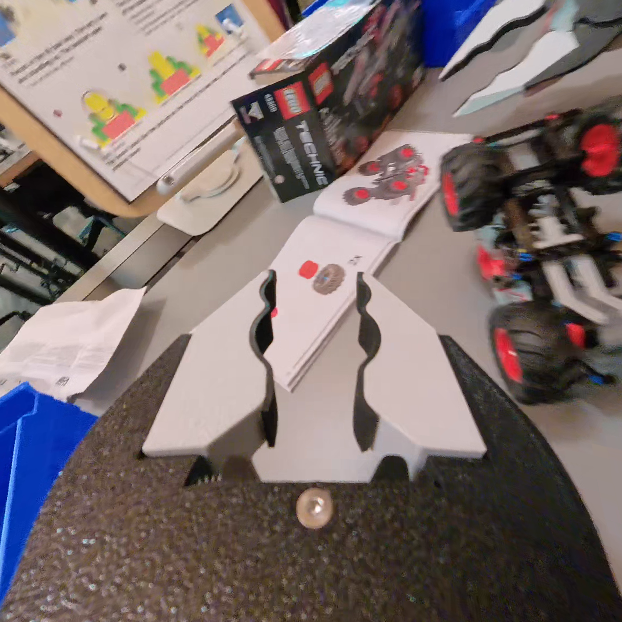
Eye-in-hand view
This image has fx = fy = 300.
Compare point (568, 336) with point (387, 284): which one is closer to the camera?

Point (568, 336).

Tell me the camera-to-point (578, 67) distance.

Roughly 24.2 cm.

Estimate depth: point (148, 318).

Roughly 40.5 cm.

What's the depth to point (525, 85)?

Roughly 26.4 cm.

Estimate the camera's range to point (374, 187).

Roughly 36.9 cm.

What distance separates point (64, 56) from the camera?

Roughly 30.8 cm.

